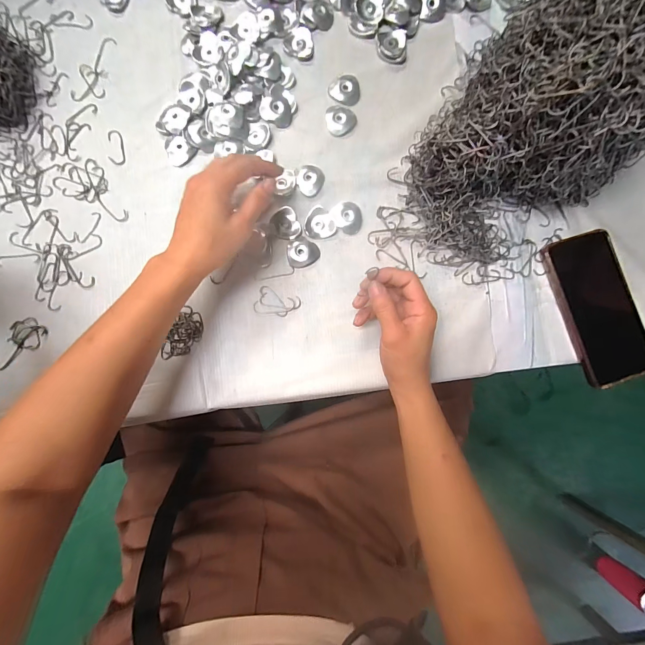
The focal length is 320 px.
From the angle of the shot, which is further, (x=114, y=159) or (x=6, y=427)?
(x=114, y=159)

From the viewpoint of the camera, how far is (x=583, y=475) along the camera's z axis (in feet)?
3.912

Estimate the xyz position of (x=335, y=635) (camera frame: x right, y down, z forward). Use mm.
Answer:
(12, 279, 287)

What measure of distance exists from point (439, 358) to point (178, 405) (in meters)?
0.295

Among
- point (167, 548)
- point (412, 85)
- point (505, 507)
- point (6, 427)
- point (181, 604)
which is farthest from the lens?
point (505, 507)

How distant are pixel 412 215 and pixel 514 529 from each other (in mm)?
1207

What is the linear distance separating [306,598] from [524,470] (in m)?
1.131

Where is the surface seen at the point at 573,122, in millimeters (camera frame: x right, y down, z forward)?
(214, -170, 274)

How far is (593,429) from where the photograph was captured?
1196 millimetres

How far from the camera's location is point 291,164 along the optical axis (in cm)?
37.6

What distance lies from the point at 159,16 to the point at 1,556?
0.540 m

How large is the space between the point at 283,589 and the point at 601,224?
20.68 inches

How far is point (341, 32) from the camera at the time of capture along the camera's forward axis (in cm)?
38.8

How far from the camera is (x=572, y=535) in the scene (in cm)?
112.5

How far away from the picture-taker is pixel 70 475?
23.5 cm

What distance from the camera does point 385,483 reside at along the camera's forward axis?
1.420 feet

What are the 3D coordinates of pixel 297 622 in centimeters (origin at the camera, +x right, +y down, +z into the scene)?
(-2.3, 27.7, 29.6)

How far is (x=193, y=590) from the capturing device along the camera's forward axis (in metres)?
0.315

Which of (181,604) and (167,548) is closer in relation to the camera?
(181,604)

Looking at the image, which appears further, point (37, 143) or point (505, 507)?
point (505, 507)

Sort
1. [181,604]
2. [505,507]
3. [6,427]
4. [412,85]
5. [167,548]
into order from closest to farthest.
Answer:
1. [6,427]
2. [181,604]
3. [167,548]
4. [412,85]
5. [505,507]

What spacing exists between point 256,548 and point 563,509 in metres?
1.280

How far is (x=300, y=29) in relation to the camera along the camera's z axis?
1.257 feet
